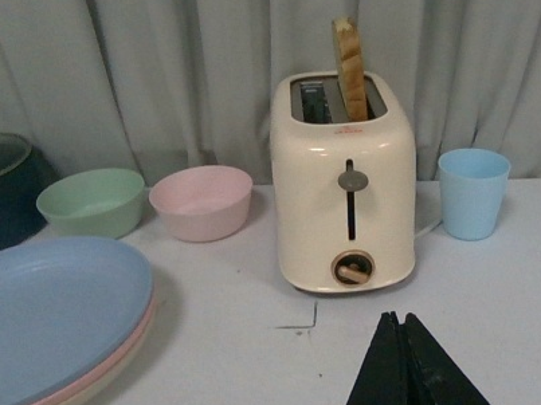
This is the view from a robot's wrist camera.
Along whichever side is longest, how long is the cream appliance? Answer in inches. Answer in a sentence. Tip to tip, the cream appliance measures about 7.3 inches.
